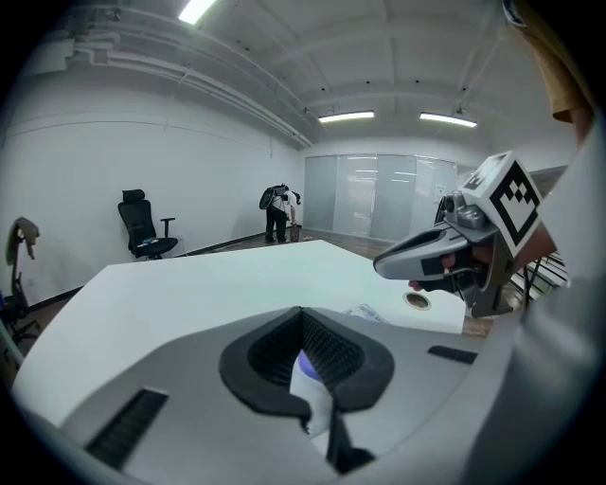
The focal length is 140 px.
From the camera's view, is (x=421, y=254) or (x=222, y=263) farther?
(x=222, y=263)

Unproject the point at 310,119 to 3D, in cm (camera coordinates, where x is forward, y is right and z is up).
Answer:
(338.3, 26.6, 343.8)

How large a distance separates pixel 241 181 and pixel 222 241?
1.260 meters

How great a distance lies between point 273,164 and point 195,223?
7.610ft

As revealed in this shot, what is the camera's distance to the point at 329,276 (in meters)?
0.363

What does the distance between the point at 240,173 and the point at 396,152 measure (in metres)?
3.789

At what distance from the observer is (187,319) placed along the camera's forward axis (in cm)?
18.0

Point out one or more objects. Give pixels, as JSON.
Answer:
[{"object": "pack", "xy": [311, 386]}]

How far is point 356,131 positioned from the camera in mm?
3270

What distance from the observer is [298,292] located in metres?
0.292

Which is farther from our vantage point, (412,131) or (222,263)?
(412,131)

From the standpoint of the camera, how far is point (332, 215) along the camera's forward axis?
4150mm

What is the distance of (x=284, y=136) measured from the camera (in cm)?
347.5

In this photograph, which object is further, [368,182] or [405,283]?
[368,182]

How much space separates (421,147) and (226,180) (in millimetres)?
4605

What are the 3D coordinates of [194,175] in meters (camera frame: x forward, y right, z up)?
(1.846, -1.681, 1.014)

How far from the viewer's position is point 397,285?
1.021ft

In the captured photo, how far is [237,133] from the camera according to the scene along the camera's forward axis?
2.285m
